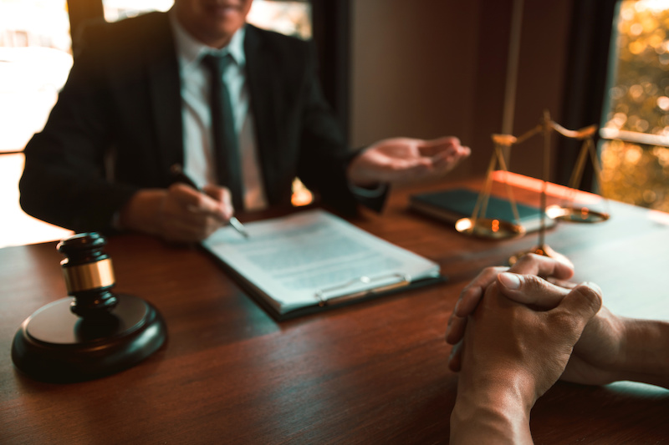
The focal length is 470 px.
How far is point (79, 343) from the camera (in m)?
0.62
